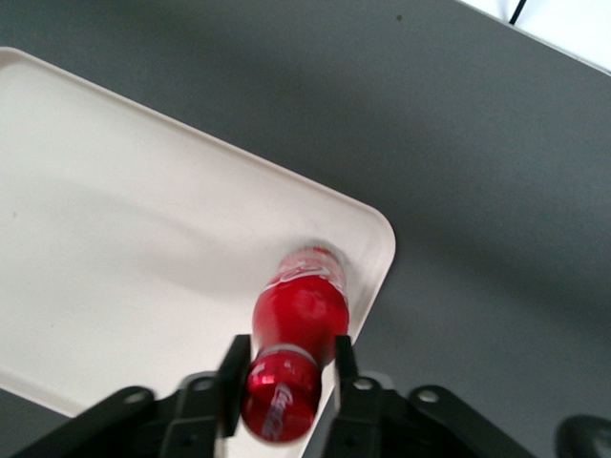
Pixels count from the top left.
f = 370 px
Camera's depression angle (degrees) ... 88
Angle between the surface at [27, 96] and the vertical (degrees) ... 90
